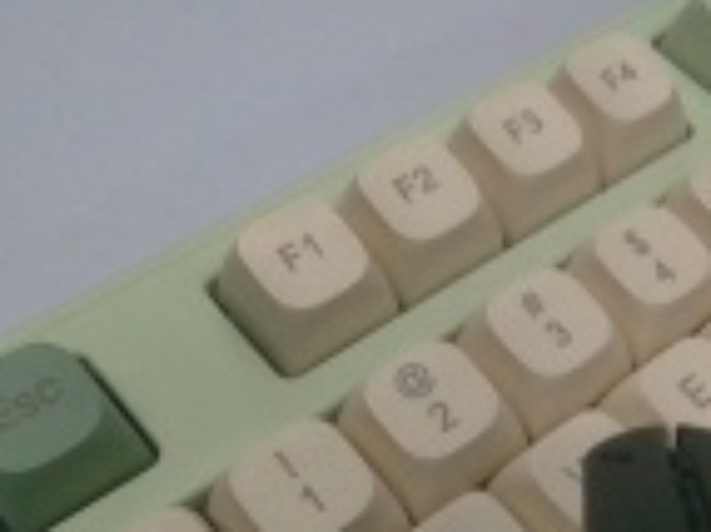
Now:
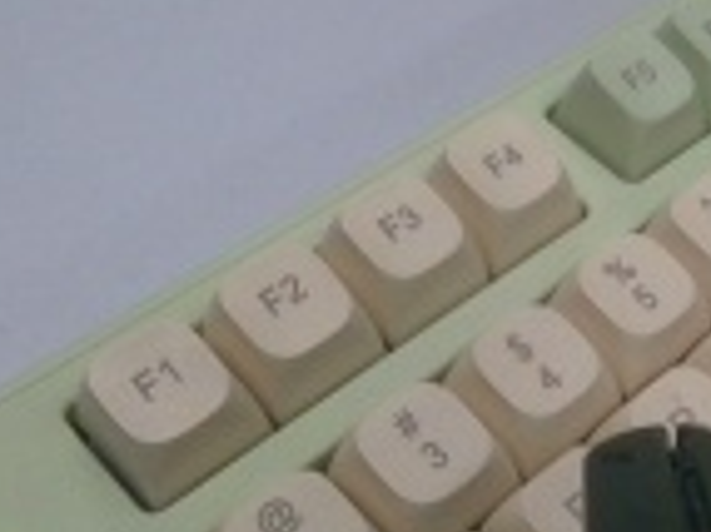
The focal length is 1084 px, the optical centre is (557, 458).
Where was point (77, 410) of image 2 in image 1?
[218, 283]
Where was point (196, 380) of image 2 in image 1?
[336, 255]
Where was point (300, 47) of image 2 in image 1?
out of view
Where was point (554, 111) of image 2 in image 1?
[661, 41]
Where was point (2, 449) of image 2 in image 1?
[149, 315]
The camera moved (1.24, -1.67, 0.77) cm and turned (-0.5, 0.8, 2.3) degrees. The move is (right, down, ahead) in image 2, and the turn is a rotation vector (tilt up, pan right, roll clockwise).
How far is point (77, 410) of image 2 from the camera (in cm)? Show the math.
Same point in image 1: (218, 283)
Lens distortion: small
Without the rotation = (218, 283) rotated by (0.5, -0.8, -2.3) degrees = (194, 287)
Disparity in y = 287 - 410 = -123 px
Pixels from centre = 287 - 458 = -171 px
Depth = (focal length × move down - pixels from centre × move ahead) / disparity = (1084 × (-1.67) - (-171) × 0.77) / (-123) = (-1810.28 - (-131.67)) / (-123) = -1678.61 / (-123) = 13.6 cm
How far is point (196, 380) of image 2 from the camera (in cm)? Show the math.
Same point in image 1: (336, 255)
Lens distortion: small
Without the rotation = (336, 255) rotated by (0.5, -0.8, -2.3) degrees = (312, 254)
Disparity in y = 254 - 380 = -126 px
Pixels from centre = 254 - 458 = -204 px
Depth = (focal length × move down - pixels from centre × move ahead) / disparity = (1084 × (-1.67) - (-204) × 0.77) / (-126) = (-1810.28 - (-157.08)) / (-126) = -1653.2 / (-126) = 13.1 cm
